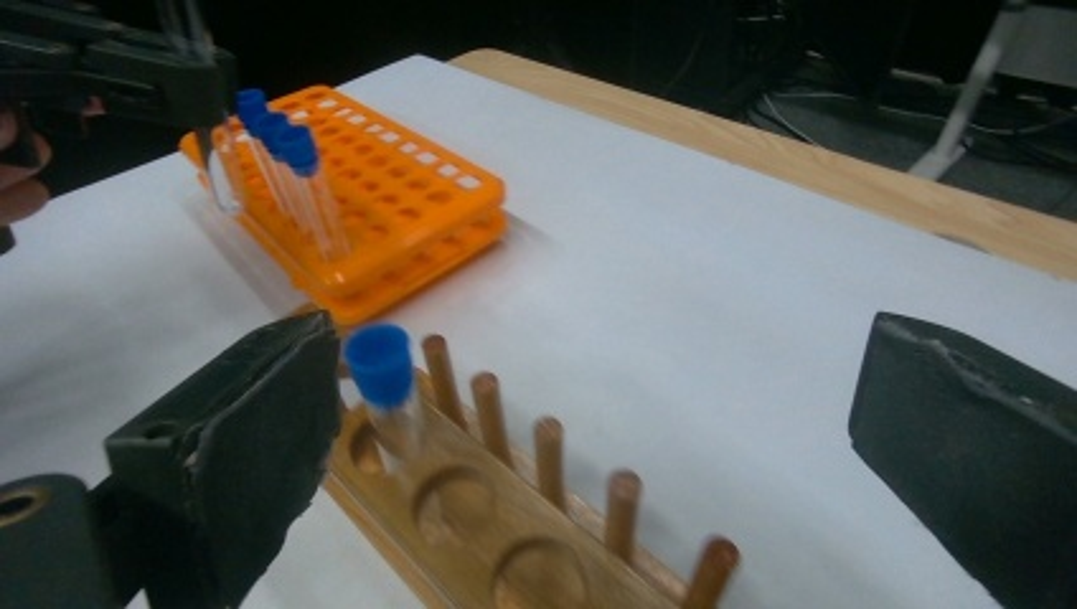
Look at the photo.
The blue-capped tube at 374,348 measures 0.013 metres across.
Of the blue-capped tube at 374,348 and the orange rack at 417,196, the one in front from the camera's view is the blue-capped tube.
